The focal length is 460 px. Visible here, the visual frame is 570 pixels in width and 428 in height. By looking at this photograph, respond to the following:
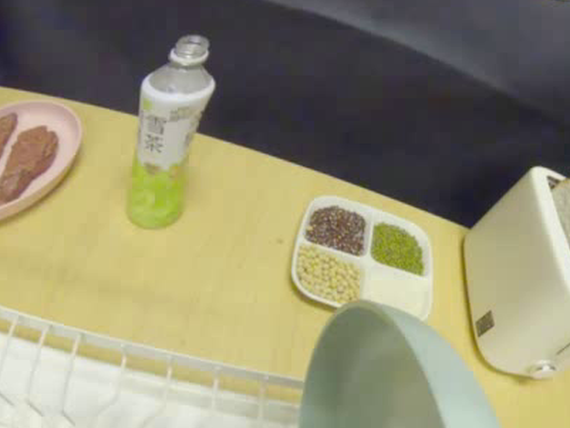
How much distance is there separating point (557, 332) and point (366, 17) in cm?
49.5

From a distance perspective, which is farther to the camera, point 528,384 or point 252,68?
point 252,68

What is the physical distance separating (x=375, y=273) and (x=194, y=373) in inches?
9.61

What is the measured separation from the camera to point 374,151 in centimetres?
67.5

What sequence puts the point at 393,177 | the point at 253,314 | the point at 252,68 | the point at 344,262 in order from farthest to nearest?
1. the point at 393,177
2. the point at 252,68
3. the point at 344,262
4. the point at 253,314

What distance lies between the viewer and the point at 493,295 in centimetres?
45.1

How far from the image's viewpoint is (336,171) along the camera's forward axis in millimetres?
715

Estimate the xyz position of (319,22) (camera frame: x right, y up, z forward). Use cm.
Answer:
(0.9, 28.6, 55.5)

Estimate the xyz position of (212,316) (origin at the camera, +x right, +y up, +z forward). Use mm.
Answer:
(-74, -104, 431)

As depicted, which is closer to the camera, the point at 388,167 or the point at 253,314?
the point at 253,314

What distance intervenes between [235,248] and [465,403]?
0.415m

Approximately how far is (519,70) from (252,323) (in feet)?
1.594

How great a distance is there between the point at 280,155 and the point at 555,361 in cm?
51.2

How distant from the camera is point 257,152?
2.168 feet

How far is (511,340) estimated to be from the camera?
0.414m

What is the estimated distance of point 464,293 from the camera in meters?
0.534

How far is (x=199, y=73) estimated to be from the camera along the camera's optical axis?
0.397 m

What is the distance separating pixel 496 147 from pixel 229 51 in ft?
1.394

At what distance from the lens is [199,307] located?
0.435 m

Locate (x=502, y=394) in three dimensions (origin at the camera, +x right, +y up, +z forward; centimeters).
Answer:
(23.1, -22.7, 42.2)

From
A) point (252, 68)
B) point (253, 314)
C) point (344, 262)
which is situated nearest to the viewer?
point (253, 314)

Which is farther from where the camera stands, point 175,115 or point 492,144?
point 492,144

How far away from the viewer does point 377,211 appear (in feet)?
1.971
